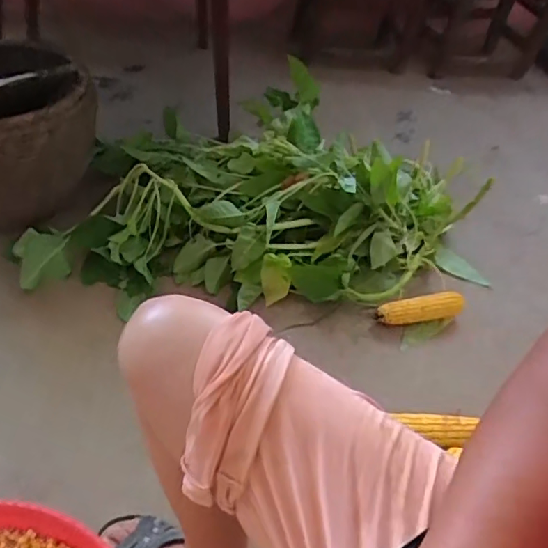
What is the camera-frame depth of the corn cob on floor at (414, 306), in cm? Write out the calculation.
Edges: (375, 314), (464, 302)
Real size across the line of sight ≈ 18.1 cm
Size in pixels = √((464 - 375)² + (314 - 302)²) = 90 px
Focal length ≈ 530 px
Distance = focal length · real size / size in pixels = 530 · 18.1 / 90 = 106.6 cm
